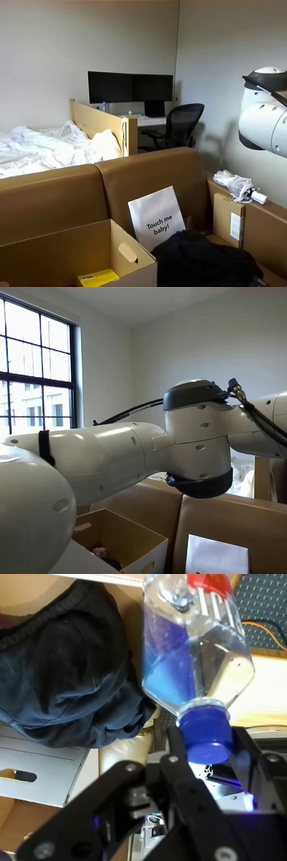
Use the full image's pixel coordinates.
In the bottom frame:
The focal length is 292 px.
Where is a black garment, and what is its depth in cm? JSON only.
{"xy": [57, 669], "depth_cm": 56.0}
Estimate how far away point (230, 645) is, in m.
0.178
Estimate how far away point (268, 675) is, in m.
0.368
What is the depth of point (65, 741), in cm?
70.8
